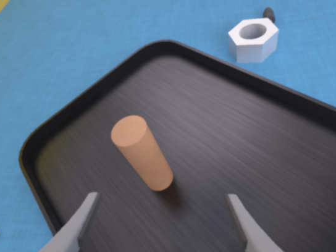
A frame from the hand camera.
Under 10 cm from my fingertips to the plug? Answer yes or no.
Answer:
No.
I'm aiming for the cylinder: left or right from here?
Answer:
I'm going with left.
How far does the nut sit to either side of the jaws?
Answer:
8.2 cm right to line up with the nut.
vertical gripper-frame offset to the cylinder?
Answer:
0.6 cm up relative to the gripper axis.
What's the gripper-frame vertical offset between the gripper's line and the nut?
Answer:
A correction of 6.2 cm up.
